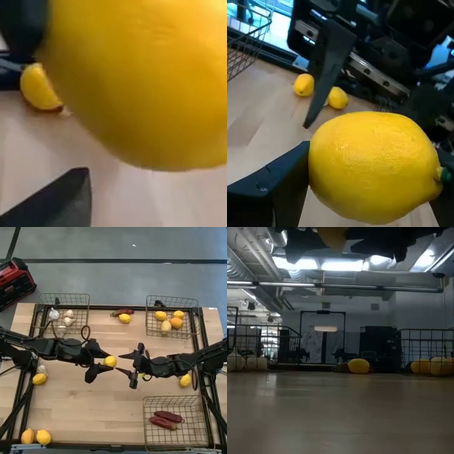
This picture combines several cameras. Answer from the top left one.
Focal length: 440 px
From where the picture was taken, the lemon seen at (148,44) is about 0.087 m away.
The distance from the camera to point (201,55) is 0.089 m.
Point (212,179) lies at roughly 0.444 m from the camera.
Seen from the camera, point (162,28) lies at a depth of 0.087 m.
